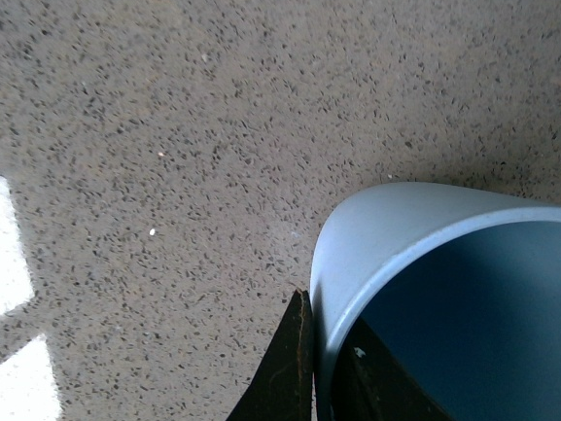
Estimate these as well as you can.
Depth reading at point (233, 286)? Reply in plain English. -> It's roughly 19.0 centimetres from the lens.
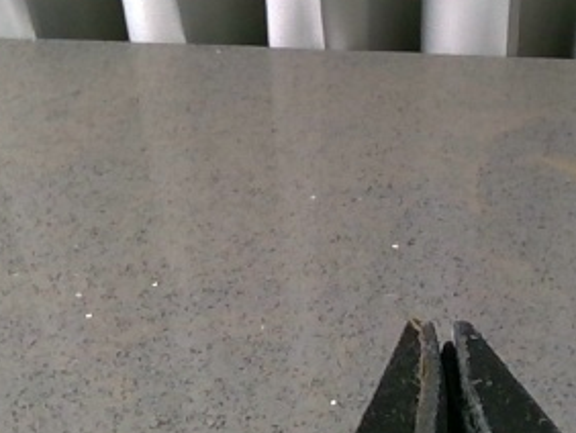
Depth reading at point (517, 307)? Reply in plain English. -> It's roughly 42.8 centimetres from the lens.
